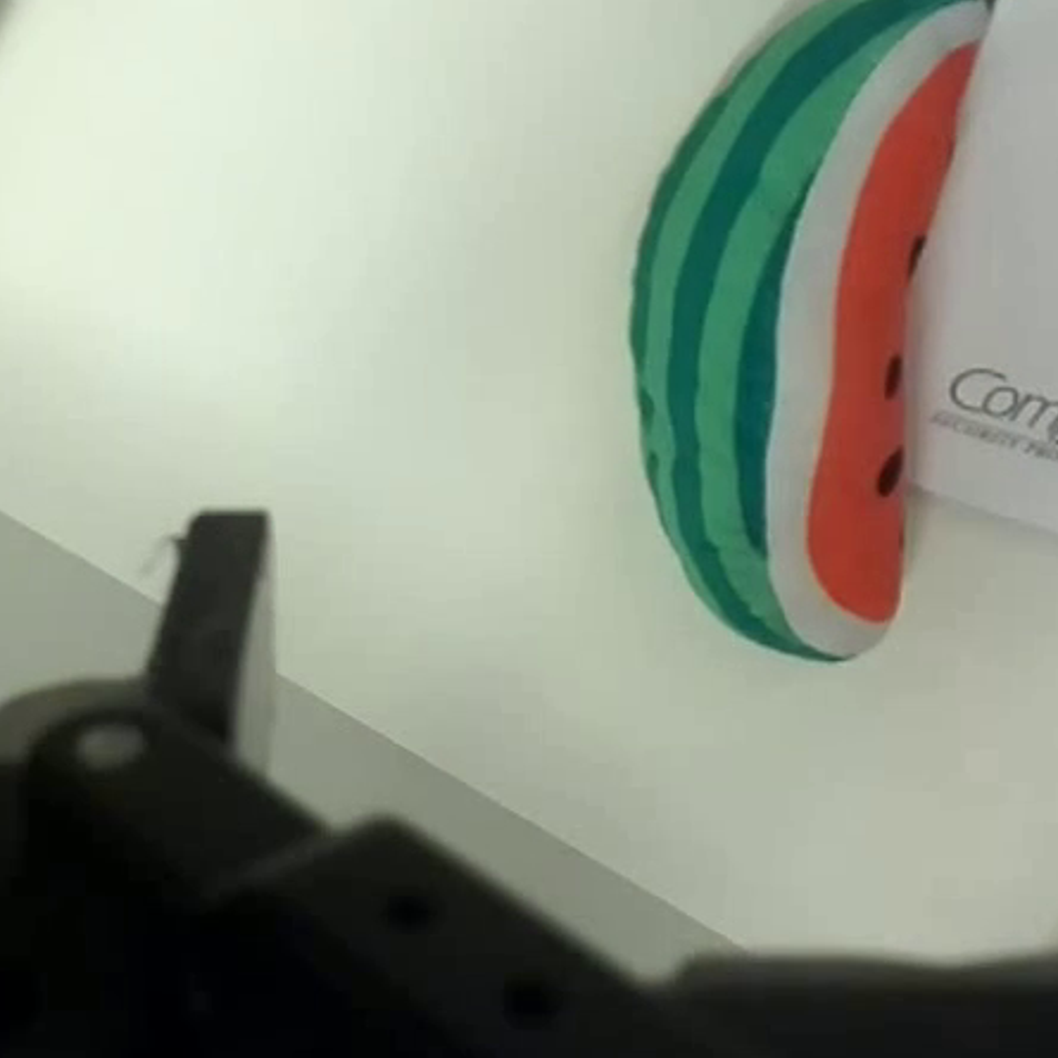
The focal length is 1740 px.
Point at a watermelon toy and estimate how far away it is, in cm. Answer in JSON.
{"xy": [797, 198], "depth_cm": 28.5}
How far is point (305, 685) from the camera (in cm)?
41.0
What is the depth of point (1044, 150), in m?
0.321
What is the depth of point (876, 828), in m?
0.399
